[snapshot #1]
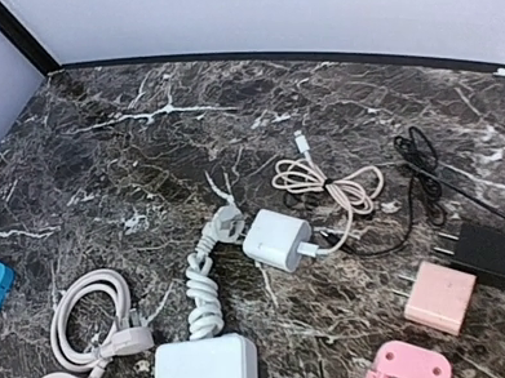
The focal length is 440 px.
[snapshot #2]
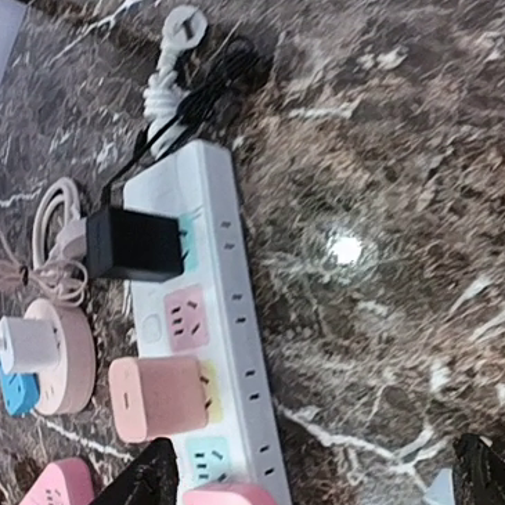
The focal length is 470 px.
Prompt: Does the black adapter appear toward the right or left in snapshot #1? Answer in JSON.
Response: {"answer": "right"}

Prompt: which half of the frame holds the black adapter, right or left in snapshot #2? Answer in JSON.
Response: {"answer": "left"}

